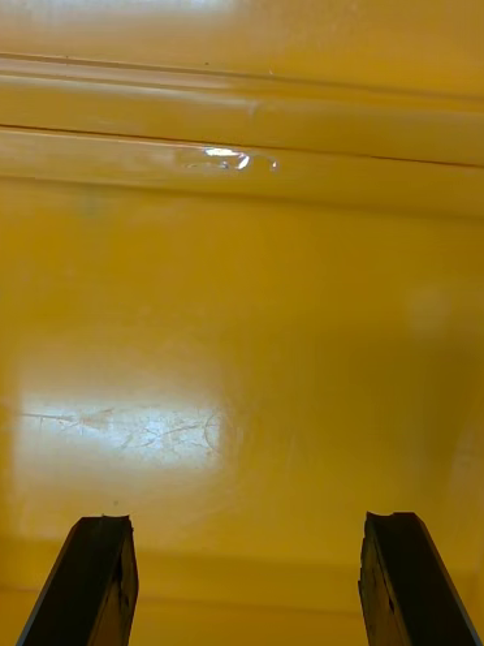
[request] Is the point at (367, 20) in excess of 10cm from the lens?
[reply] Yes
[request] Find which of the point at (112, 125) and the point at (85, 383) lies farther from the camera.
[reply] The point at (85, 383) lies farther out.
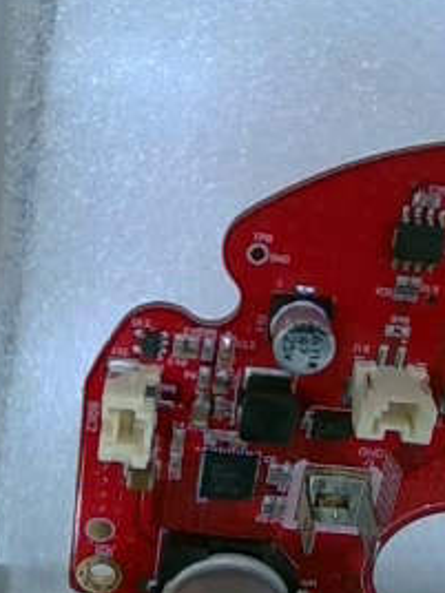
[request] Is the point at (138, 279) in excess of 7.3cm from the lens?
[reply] Yes
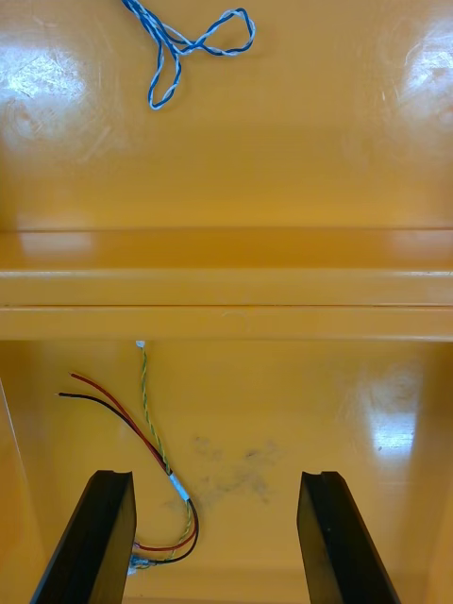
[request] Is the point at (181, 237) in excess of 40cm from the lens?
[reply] No
